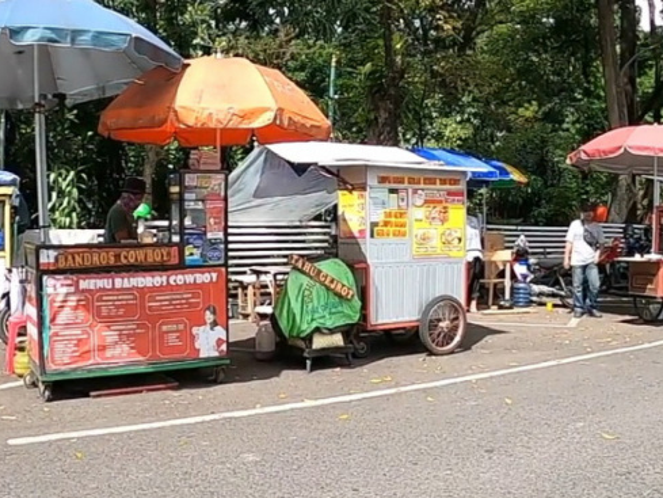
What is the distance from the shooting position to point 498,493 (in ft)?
16.8

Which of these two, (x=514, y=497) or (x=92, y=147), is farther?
(x=92, y=147)

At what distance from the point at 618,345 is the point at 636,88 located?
14.8 metres

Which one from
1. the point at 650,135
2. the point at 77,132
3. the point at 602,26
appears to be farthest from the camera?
the point at 602,26

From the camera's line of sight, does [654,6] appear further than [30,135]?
Yes

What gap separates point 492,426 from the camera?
6630 mm

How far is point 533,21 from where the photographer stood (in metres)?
24.4

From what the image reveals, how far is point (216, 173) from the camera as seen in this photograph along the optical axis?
8.20 meters

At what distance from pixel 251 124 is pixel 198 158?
764 mm

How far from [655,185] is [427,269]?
21.0 ft

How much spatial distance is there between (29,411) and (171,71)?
3174 mm

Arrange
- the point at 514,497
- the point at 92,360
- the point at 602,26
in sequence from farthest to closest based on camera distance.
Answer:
1. the point at 602,26
2. the point at 92,360
3. the point at 514,497

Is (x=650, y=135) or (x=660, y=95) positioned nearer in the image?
(x=650, y=135)

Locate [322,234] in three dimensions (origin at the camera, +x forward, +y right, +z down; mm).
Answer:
(14254, -150, -233)

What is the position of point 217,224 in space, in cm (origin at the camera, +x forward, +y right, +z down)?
(815, -102, -22)

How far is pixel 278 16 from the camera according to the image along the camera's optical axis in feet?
51.0

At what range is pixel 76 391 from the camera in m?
7.67

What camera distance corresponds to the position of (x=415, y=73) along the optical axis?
17745 mm

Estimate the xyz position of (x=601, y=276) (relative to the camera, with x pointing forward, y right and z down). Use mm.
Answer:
(14141, 4137, 416)

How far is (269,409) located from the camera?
715cm

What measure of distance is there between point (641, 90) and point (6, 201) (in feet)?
75.0

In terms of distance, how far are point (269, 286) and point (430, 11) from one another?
7.60 metres

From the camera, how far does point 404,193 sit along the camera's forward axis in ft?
31.1
